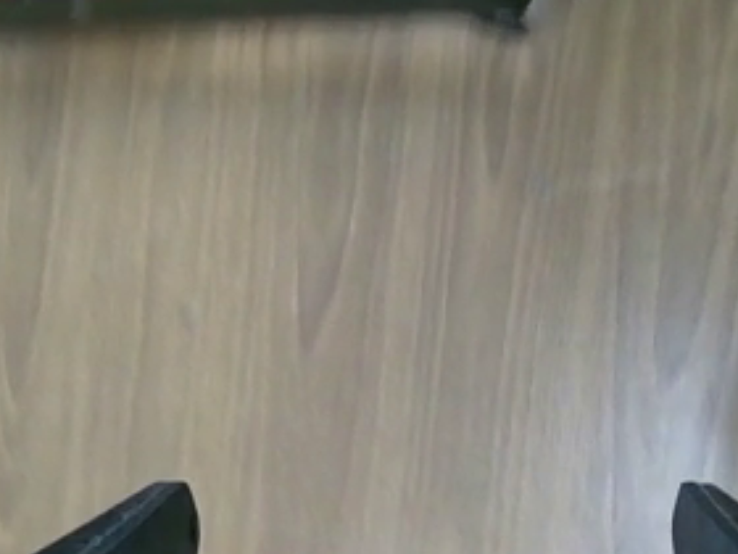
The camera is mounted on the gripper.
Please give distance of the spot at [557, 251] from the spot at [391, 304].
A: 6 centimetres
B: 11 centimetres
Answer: A
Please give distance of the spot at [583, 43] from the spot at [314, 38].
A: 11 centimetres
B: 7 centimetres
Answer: A
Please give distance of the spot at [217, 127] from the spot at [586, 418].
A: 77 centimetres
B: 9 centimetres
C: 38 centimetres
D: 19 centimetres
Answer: D
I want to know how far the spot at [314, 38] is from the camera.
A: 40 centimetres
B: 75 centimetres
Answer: A
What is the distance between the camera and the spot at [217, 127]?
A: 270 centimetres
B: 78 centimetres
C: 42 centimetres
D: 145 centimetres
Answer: C
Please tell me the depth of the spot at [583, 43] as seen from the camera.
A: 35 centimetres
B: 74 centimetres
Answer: A
